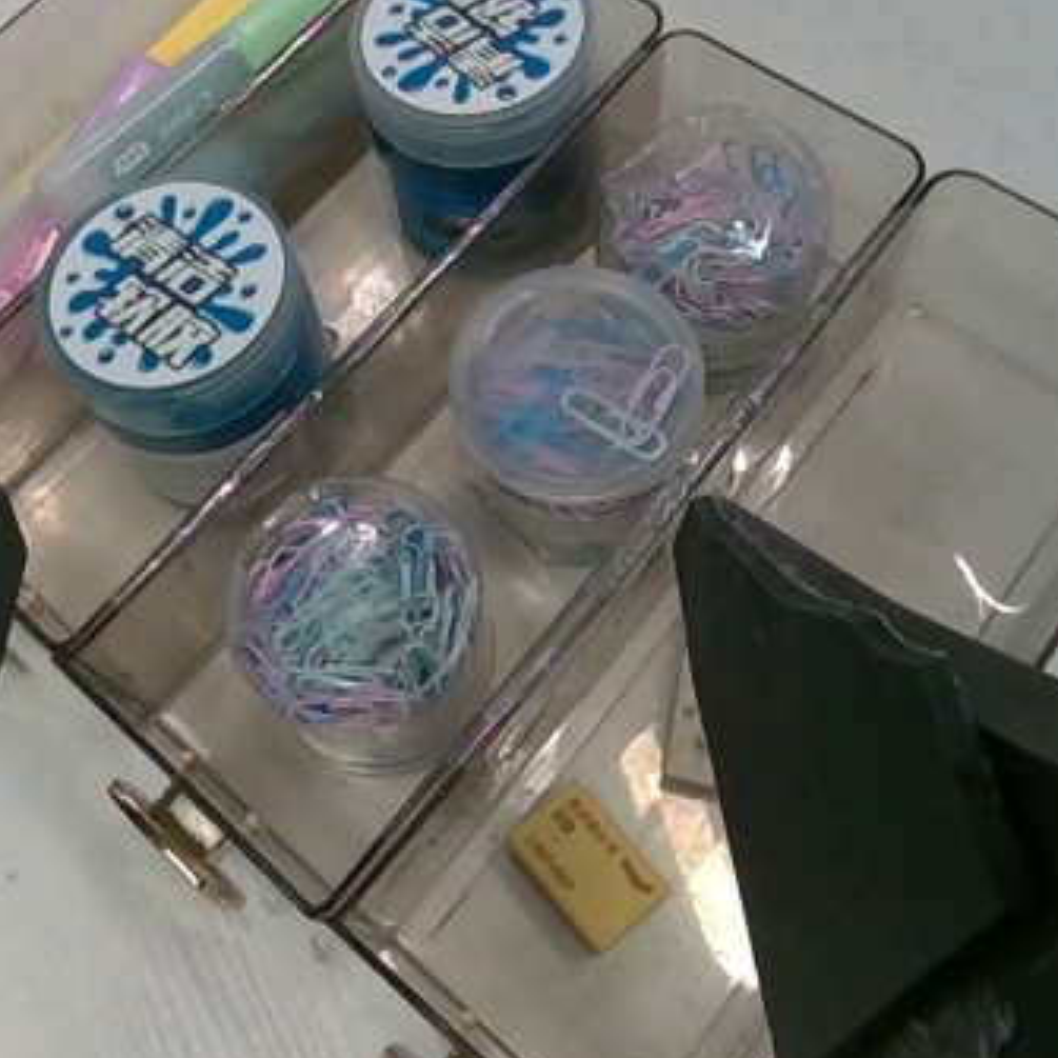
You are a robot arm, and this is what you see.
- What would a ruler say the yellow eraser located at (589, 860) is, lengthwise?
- 33 mm
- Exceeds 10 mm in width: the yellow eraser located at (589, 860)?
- yes
